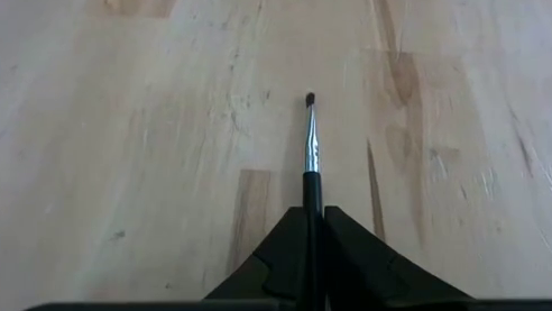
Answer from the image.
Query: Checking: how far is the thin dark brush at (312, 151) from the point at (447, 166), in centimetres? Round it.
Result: About 4cm
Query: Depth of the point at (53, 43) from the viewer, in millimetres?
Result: About 153mm
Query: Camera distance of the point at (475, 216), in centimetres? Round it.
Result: About 11cm
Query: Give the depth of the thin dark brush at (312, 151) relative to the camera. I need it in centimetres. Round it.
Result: About 12cm
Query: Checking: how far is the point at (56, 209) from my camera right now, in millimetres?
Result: About 111mm
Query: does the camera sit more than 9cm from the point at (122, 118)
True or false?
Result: True
